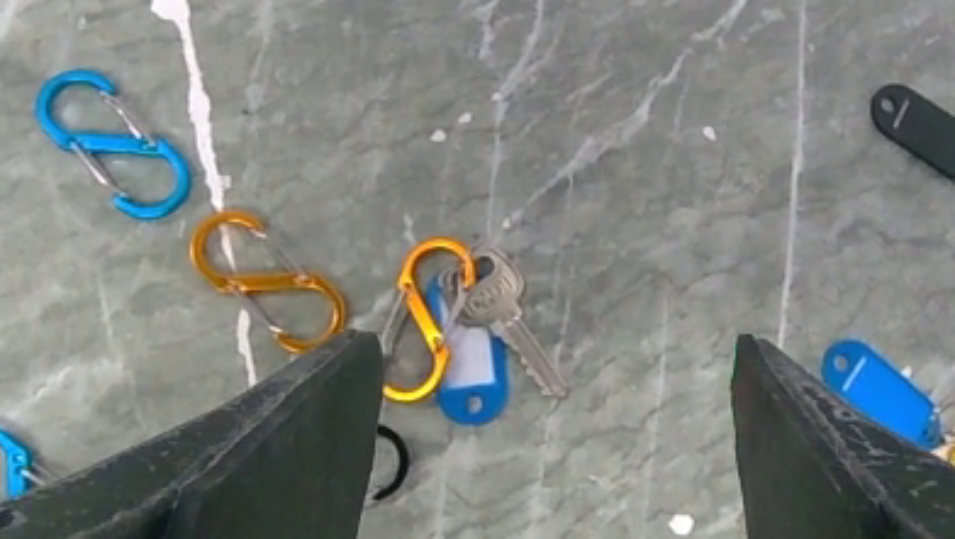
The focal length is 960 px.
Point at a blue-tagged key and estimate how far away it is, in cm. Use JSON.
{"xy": [858, 376], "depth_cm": 32.4}
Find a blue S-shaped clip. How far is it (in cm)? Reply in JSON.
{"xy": [86, 145], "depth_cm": 27.3}
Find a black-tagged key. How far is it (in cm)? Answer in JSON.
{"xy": [907, 115], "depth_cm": 35.2}
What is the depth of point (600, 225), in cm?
31.5
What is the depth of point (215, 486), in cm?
8.7
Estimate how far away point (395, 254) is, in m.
0.295
